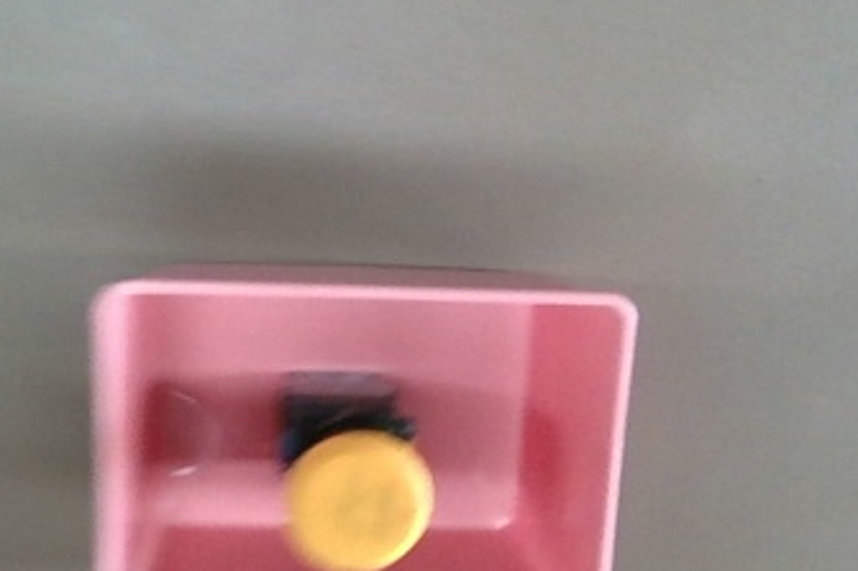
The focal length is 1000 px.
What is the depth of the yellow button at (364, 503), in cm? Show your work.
Actual size ≈ 3.8 cm
Edge pixels: (288, 503), (431, 503)
Size in the image = 431 - 288 = 143 px
Depth = focal length × actual size / size in the image = 1000 × 3.8 / 143 = 26.6 cm
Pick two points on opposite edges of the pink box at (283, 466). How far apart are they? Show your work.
Actual size ≈ 14.4 cm
Edge pixels: (96, 466), (618, 466)
Size in the image = 618 - 96 = 522 px
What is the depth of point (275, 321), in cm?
33.0
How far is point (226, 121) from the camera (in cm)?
32.1
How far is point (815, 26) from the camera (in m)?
0.325
